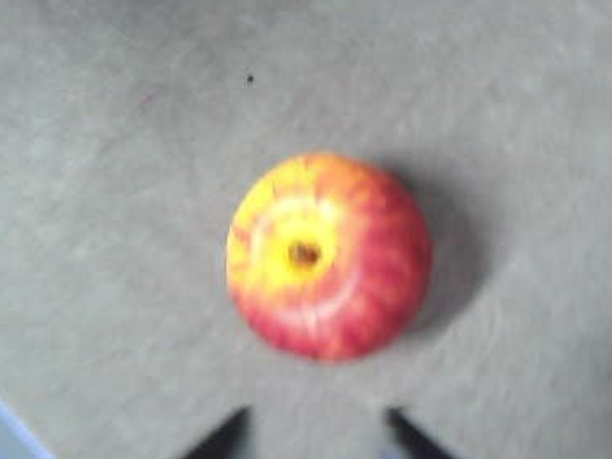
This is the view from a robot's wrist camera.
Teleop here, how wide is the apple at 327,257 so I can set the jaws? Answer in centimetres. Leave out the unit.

7.3

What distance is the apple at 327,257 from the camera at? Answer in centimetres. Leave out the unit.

24.9

